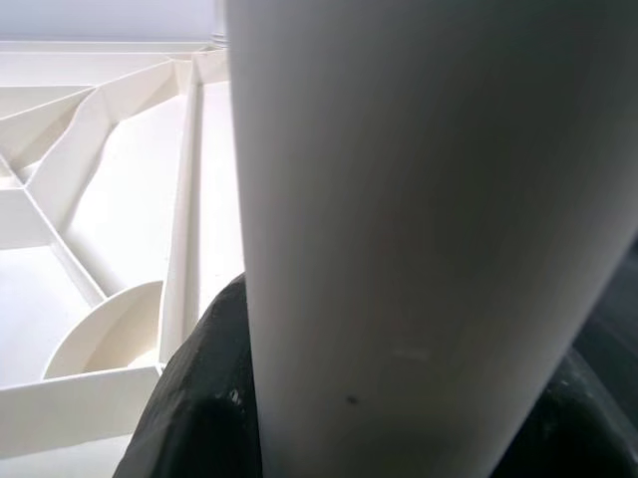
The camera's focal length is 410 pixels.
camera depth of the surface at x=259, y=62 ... 1.9 inches.
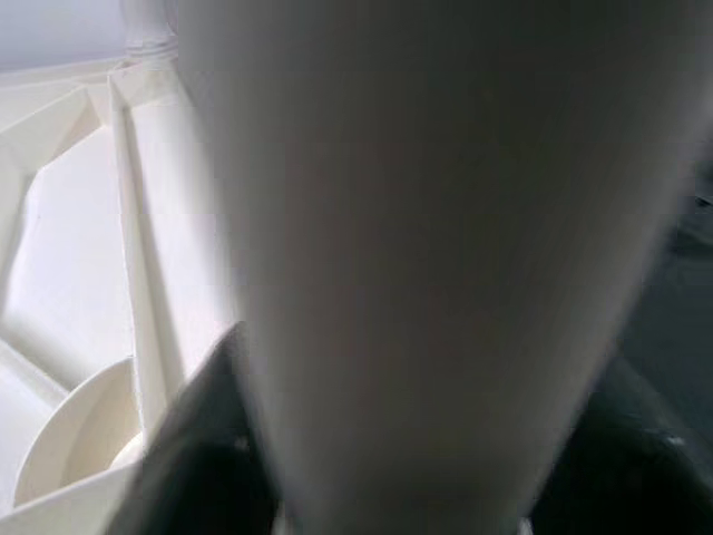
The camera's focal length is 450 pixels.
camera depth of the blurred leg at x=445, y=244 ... 2.0 inches.
